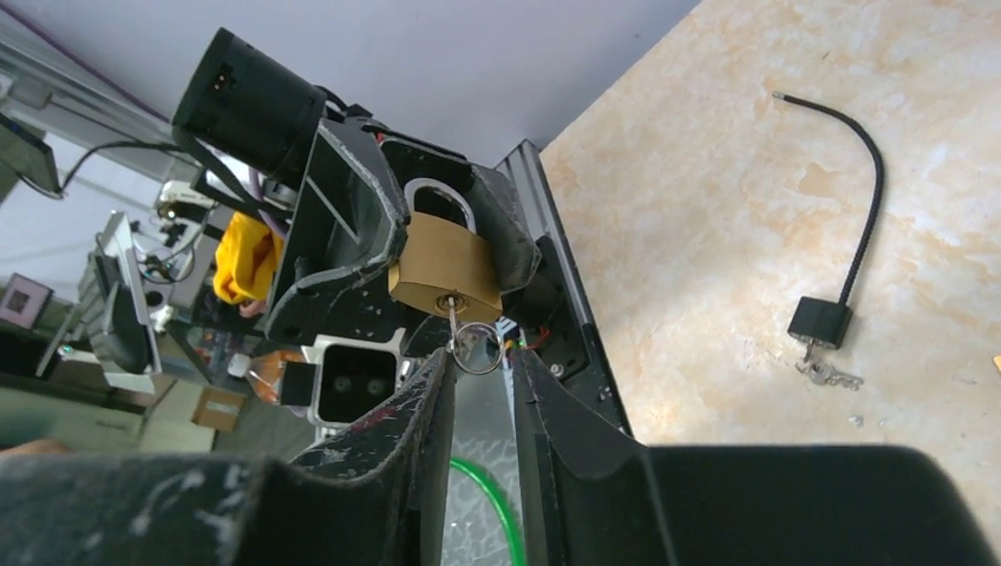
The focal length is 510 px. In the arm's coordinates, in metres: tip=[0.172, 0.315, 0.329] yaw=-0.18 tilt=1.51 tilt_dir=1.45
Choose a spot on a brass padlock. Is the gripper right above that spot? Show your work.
Brass padlock: at (443, 270)
Spot straight below the gripper: (822, 514)
Gap right in the picture ≈ -0.001 m
Gap up in the picture ≈ 0.023 m
Picture right, in the arm's axes = (cos(yaw), sin(yaw)) = (cos(-0.18), sin(-0.18)) = (0.984, -0.179)
Picture up, in the arm's axes = (-sin(yaw), cos(yaw)) = (0.179, 0.984)
Move = gap right * picture right + gap up * picture up = -0.001 * (0.984, -0.179) + 0.023 * (0.179, 0.984) = (0.003, 0.023) m
Target = tip + move = (0.172, 0.315) + (0.003, 0.023) = (0.175, 0.338) m
Length of the move = sqrt(0.003^2 + 0.023^2) = 0.023 m
Lined up (within 0.02 m)? 0.023 >= 0.02, so no
